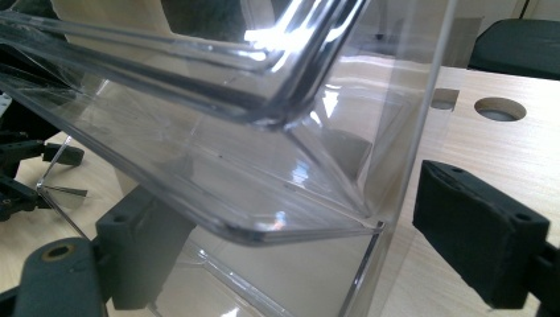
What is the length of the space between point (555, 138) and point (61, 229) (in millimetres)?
531

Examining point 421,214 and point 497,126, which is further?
point 497,126

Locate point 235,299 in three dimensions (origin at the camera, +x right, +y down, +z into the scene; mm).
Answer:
(-34, 111, 224)

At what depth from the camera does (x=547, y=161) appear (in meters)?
0.272

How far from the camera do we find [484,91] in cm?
36.8

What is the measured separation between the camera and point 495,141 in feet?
0.987

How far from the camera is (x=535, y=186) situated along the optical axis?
0.836 feet

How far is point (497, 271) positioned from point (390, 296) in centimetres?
15.9

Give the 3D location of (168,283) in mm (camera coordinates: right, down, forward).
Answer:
(-95, 107, 243)

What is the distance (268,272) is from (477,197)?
7.47 inches

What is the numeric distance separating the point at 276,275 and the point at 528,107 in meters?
0.346

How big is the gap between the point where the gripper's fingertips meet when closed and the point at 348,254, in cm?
15.3

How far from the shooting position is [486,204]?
0.072m

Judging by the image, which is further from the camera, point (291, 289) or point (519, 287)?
point (291, 289)

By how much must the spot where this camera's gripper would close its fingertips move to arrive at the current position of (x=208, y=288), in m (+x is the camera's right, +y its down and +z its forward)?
(-0.067, 0.100, 0.122)

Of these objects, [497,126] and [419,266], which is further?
[497,126]

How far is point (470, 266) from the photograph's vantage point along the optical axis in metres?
0.078

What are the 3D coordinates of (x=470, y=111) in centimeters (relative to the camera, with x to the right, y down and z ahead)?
(23.0, -5.6, 34.3)

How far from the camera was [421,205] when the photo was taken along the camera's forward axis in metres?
0.099

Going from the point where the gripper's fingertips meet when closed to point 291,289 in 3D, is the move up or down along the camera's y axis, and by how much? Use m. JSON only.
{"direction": "down", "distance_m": 0.096}

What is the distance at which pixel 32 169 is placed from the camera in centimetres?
39.6

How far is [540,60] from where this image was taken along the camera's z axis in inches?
34.92

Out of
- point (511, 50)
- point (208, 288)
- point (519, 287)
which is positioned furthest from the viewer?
point (511, 50)

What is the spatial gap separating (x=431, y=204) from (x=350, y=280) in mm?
150

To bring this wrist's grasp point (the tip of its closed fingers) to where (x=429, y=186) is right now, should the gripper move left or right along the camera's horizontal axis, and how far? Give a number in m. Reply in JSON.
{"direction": "right", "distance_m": 0.040}

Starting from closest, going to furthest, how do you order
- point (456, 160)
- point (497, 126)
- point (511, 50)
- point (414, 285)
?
point (414, 285)
point (456, 160)
point (497, 126)
point (511, 50)
